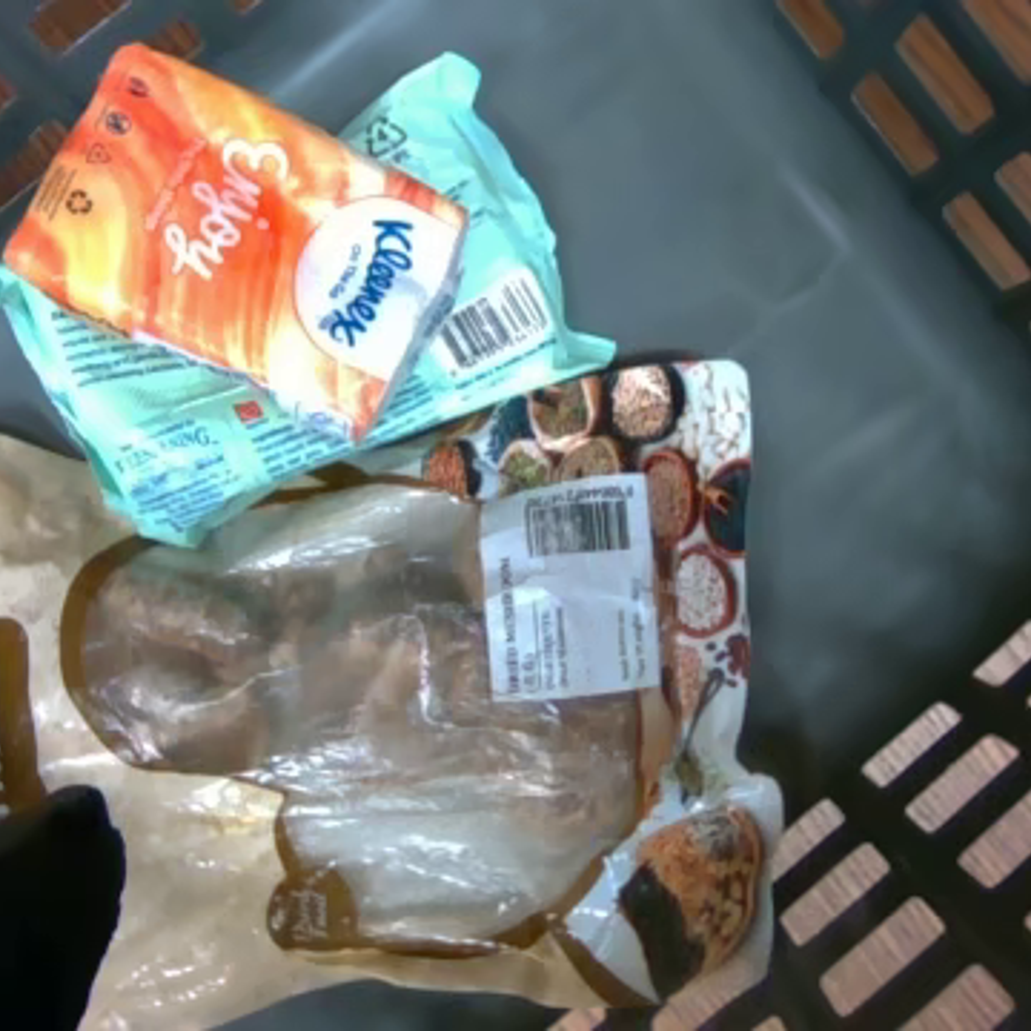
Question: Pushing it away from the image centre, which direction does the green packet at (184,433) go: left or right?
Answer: left

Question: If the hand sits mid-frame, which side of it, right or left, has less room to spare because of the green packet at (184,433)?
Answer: left

